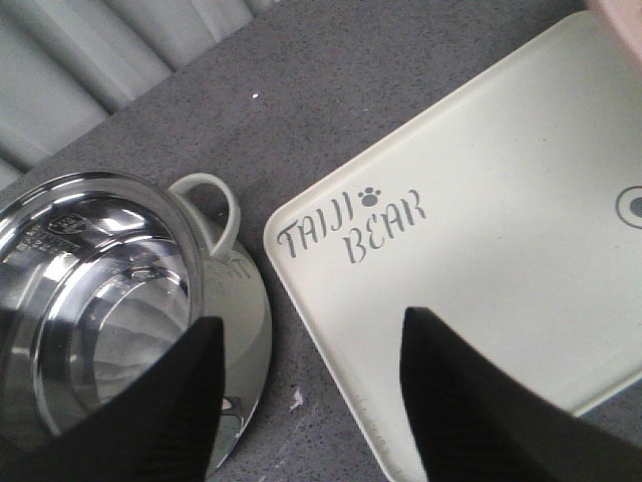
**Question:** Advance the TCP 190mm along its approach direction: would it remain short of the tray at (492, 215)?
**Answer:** yep

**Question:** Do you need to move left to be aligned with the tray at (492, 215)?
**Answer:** nope

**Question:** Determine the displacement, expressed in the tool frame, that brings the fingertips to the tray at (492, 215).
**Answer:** right by 156mm; down by 79mm; forward by 284mm

